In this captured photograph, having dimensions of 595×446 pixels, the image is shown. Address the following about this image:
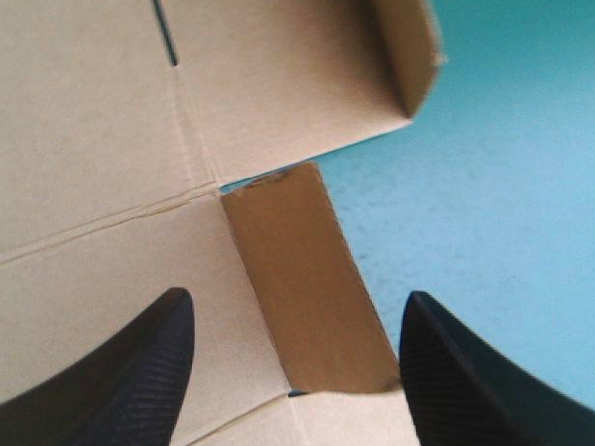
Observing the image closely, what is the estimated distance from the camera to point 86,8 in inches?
8.43

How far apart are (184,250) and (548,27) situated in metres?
0.260

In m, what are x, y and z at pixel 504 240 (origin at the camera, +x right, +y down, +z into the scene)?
(0.117, 0.010, 0.273)

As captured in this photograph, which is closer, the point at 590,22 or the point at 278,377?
the point at 278,377

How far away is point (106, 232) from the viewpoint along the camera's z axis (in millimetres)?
208

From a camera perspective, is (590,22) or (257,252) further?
(590,22)

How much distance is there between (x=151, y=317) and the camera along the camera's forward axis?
0.333ft

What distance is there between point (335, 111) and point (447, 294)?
11.5 centimetres

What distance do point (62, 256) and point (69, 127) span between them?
0.183ft

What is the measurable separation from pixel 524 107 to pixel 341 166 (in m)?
0.125

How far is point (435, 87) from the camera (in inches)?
10.49

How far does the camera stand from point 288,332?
203mm

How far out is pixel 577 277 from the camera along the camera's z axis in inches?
11.23

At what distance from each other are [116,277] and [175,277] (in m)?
0.025

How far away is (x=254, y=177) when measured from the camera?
23.1 centimetres

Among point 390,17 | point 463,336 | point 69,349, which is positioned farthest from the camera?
point 390,17

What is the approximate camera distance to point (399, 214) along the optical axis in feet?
0.833

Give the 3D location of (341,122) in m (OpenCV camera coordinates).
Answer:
(0.023, -0.053, 0.248)

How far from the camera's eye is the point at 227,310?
8.74 inches

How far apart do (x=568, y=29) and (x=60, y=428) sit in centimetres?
34.6

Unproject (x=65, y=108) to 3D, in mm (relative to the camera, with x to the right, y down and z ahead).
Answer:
(-101, -50, 206)

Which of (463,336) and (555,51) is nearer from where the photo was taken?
(463,336)

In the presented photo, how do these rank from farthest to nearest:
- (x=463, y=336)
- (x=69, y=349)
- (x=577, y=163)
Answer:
1. (x=577, y=163)
2. (x=69, y=349)
3. (x=463, y=336)
